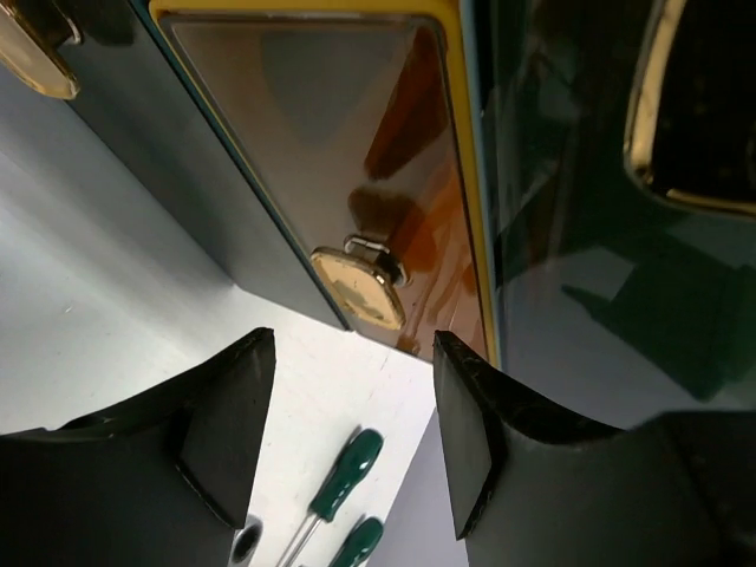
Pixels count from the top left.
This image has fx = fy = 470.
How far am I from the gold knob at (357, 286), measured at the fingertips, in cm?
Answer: 1.7 cm.
